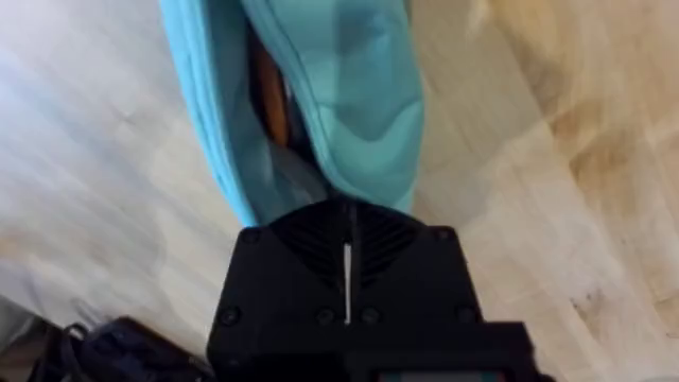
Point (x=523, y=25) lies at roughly 21.1 centimeters from the camera.
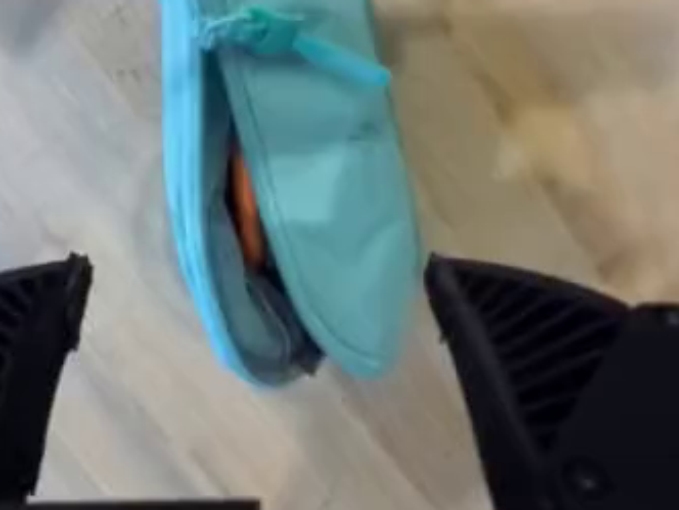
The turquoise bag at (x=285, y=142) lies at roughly 28.3 centimeters from the camera.
